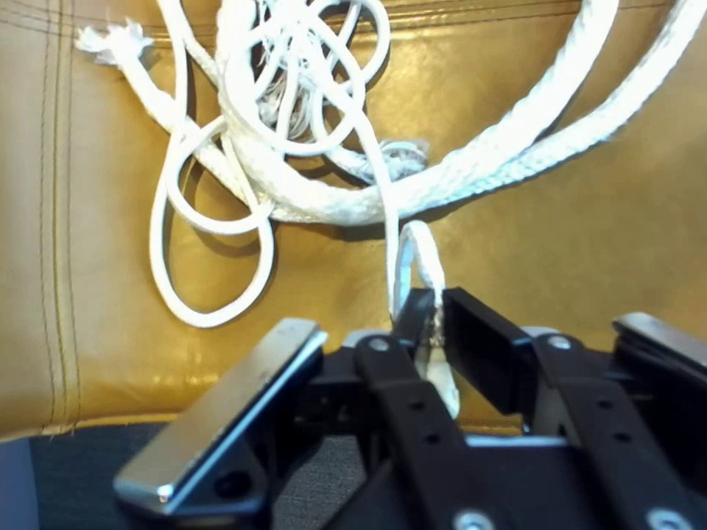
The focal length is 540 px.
The spot at pixel (475, 174) sits 26.1 centimetres from the camera.
A straight line from the spot at pixel (241, 316) to the spot at pixel (406, 26) would be 17.9 centimetres long.
The 3D distance between the spot at pixel (583, 408) and the spot at pixel (70, 304) comes to 24.9 centimetres.
